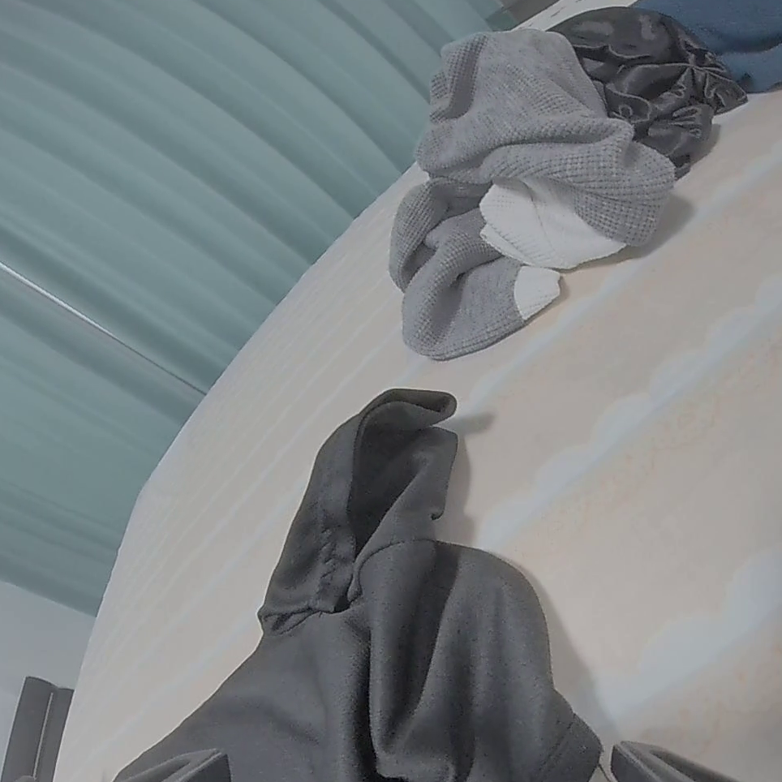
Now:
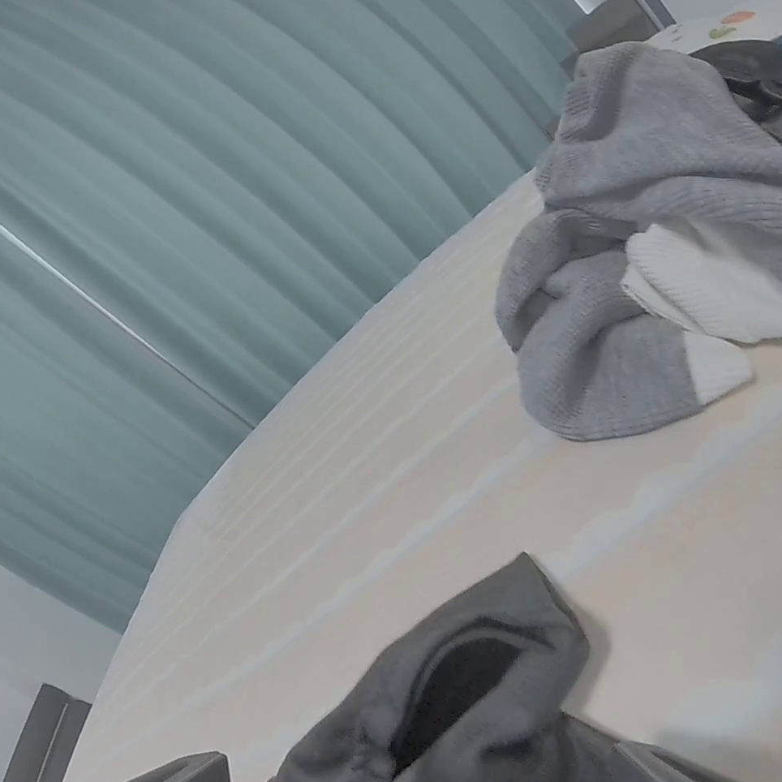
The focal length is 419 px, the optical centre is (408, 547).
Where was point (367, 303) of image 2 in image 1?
[304, 266]
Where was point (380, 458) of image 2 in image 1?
[309, 401]
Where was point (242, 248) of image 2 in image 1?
[182, 224]
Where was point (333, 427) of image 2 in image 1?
[275, 383]
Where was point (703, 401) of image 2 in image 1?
[525, 317]
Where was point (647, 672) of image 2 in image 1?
[467, 502]
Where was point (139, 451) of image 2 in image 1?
[97, 433]
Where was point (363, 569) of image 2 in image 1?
[295, 486]
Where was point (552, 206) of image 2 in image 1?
[430, 175]
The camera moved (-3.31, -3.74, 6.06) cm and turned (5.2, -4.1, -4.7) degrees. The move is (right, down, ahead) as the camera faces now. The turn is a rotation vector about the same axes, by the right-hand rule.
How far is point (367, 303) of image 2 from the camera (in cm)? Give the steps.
In image 1: (304, 266)
Lens distortion: too large to triangulate
Depth by eye: about 117.9 cm
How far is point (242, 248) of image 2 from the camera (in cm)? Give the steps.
In image 1: (182, 224)
Lens distortion: too large to triangulate
Depth by eye: about 102.6 cm
